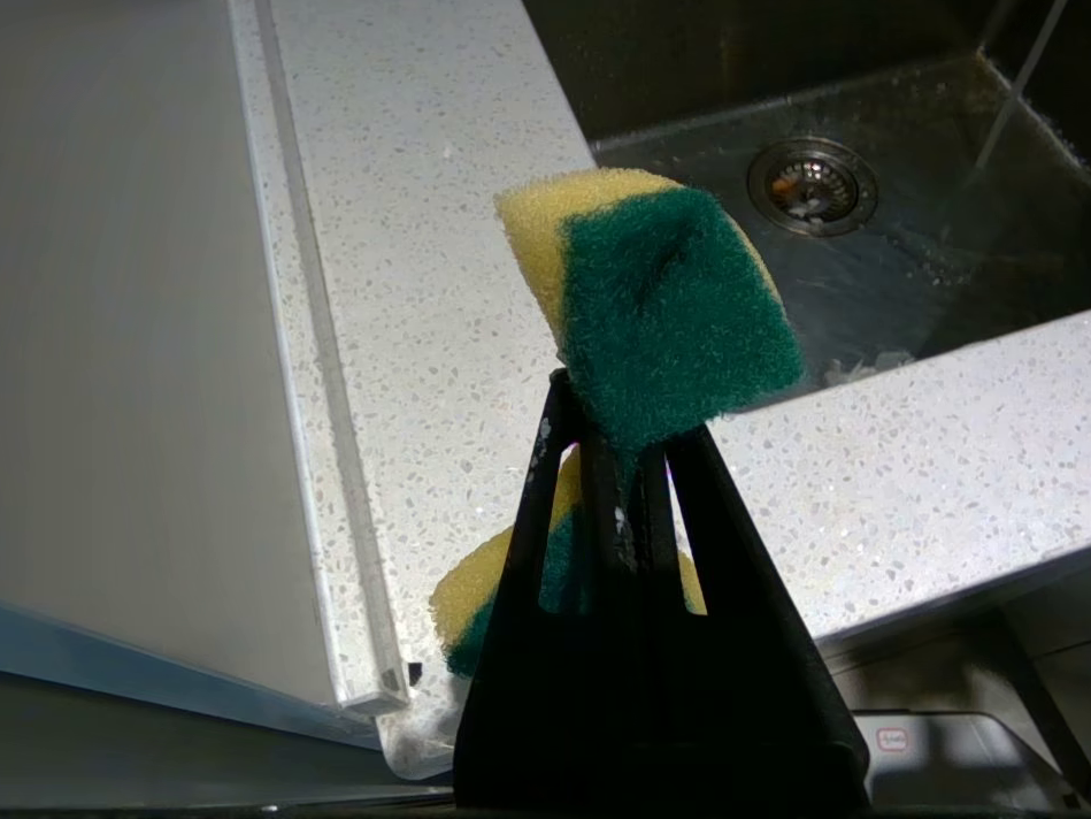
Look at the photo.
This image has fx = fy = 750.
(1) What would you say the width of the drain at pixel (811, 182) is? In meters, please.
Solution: Measured across, the drain at pixel (811, 182) comes to 0.118 m.
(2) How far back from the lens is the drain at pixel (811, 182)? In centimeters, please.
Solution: The range from the camera to the drain at pixel (811, 182) is 69.6 cm.
